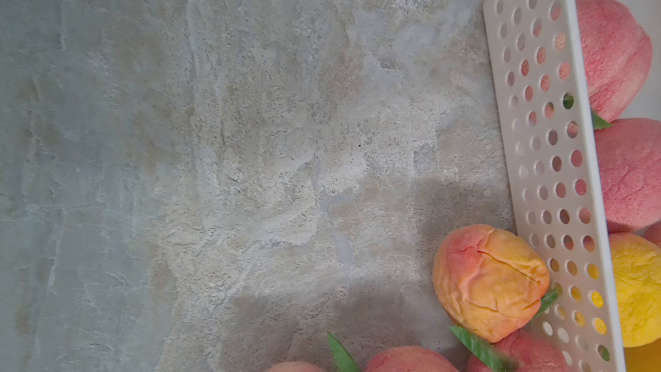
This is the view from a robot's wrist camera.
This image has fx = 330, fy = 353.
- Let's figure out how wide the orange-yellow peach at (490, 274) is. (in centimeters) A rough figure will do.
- 7 cm
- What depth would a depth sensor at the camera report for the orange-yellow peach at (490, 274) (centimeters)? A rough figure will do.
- 19 cm
